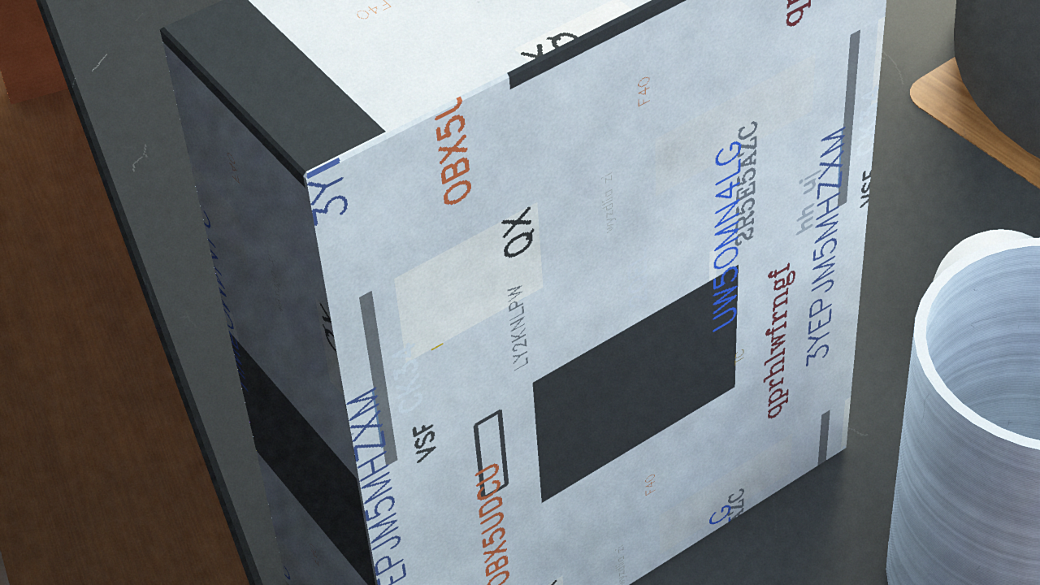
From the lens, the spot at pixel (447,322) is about 489 mm away.
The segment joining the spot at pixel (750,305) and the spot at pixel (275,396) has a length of 131 mm.
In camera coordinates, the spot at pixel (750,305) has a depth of 564 mm.
